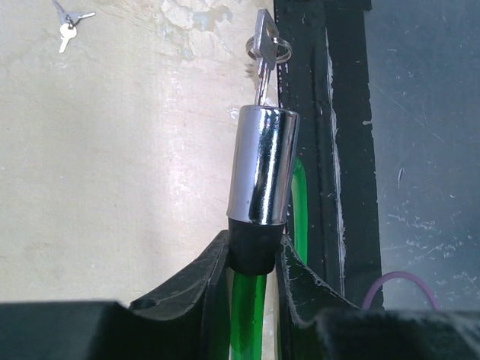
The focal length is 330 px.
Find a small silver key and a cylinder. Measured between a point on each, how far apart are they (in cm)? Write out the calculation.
Small silver key: at (68, 30), depth ≈ 36.0 cm
Cylinder: at (268, 123), depth ≈ 10.6 cm
Offset across the image ≈ 27.2 cm
Depth offset = 36.0 - 10.6 = 25.4 cm
Distance = √(offset across the image² + depth offset²) = √(27.2² + 25.4²) = 37.2 cm
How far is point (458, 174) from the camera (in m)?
0.409
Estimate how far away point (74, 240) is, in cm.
34.1
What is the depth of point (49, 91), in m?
0.351
